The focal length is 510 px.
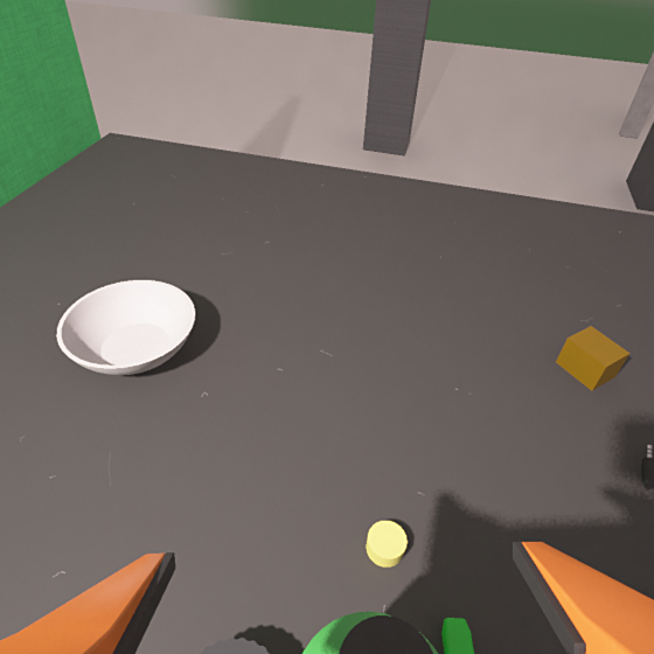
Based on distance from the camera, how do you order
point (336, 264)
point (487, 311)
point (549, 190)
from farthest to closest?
1. point (549, 190)
2. point (336, 264)
3. point (487, 311)

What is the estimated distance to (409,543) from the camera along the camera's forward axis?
310 mm

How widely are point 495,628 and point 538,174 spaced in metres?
2.404

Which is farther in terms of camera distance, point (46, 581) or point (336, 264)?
point (336, 264)

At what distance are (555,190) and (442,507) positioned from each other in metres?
2.229

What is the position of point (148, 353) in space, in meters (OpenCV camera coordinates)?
(-0.143, 0.021, 0.412)

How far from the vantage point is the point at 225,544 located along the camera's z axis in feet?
1.002

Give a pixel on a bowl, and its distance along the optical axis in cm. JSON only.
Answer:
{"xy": [126, 327], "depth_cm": 43.3}

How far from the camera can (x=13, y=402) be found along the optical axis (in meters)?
0.376

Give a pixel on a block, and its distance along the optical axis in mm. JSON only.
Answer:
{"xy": [591, 357], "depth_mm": 397}

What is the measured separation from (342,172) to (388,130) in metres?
1.857

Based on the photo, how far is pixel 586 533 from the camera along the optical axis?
32.0 centimetres

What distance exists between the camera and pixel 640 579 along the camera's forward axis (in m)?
0.300

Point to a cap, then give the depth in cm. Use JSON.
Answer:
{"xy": [385, 543], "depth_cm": 29.8}

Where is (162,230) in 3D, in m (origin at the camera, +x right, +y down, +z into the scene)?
(-0.177, -0.104, 0.552)

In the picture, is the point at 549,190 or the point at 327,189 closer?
the point at 327,189

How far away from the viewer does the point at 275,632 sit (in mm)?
272

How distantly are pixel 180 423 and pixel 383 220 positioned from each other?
0.337 m

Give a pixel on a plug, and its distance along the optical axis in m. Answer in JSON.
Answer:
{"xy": [648, 468], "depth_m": 0.347}

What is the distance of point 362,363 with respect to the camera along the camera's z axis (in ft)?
1.375

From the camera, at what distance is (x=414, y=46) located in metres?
2.116
